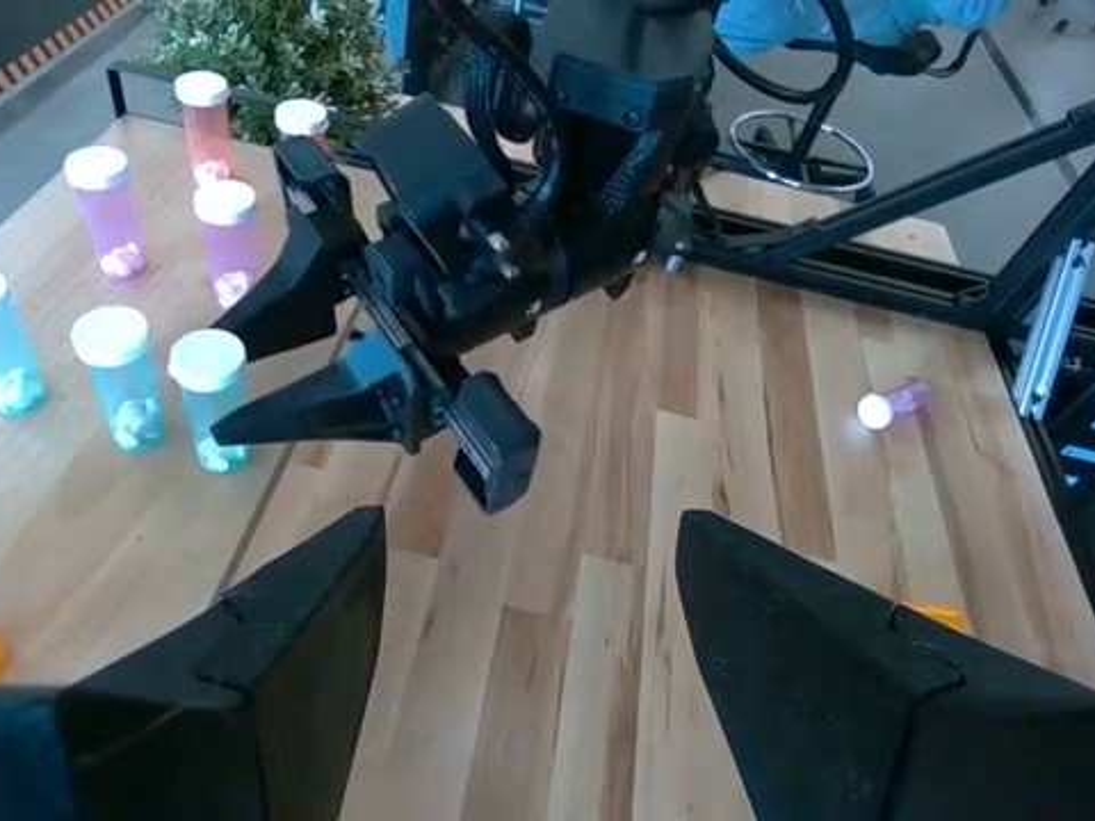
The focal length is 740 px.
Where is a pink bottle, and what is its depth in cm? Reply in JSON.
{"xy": [96, 167], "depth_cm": 34.2}
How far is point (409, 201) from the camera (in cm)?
25.6
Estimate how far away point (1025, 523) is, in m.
0.56
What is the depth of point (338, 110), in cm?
54.5
